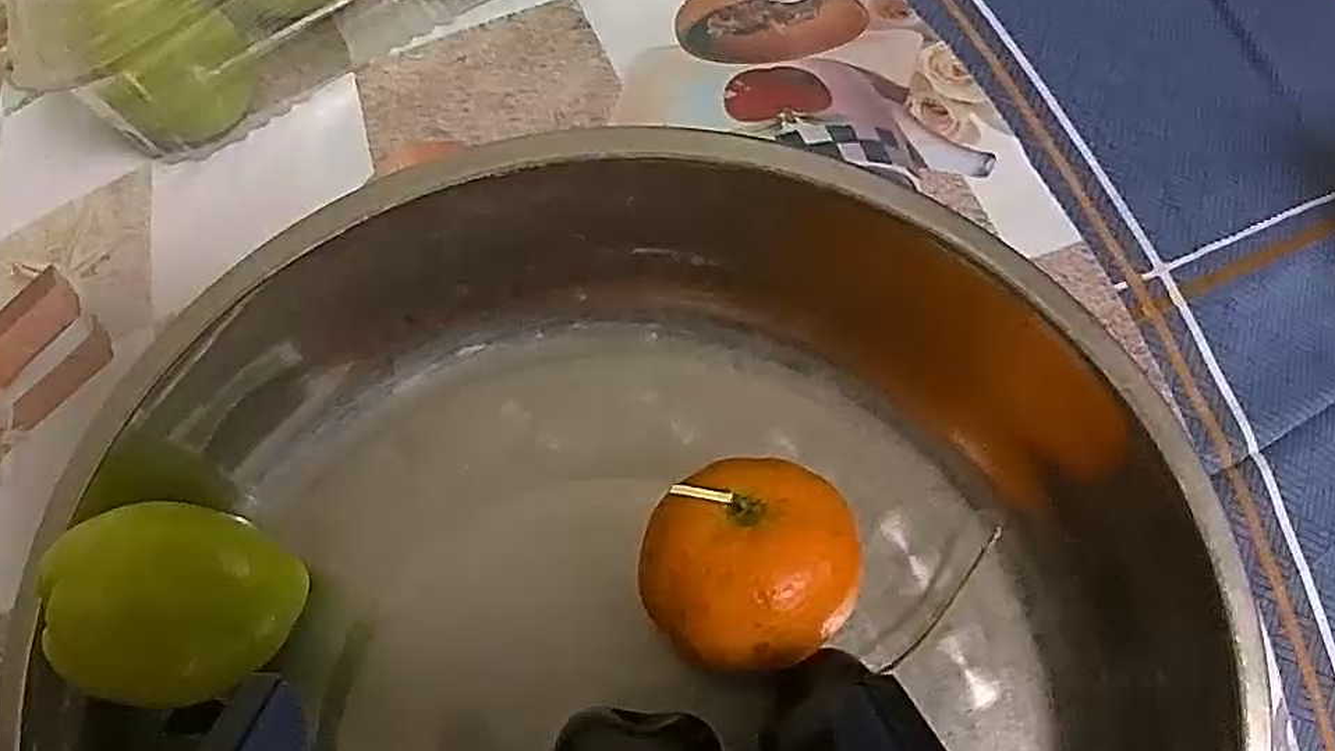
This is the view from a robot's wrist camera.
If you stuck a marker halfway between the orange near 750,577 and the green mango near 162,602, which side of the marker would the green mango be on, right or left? left
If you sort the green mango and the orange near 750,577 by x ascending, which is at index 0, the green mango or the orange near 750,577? the green mango
